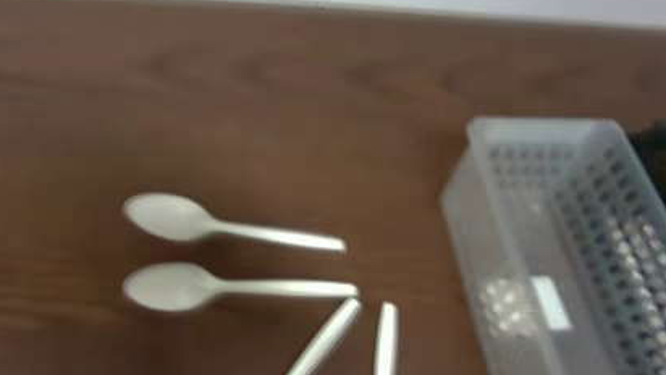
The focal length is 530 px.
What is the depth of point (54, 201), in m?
0.40
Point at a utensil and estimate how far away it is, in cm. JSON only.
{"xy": [170, 286], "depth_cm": 38.0}
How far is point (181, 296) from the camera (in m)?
0.38
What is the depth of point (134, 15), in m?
0.51
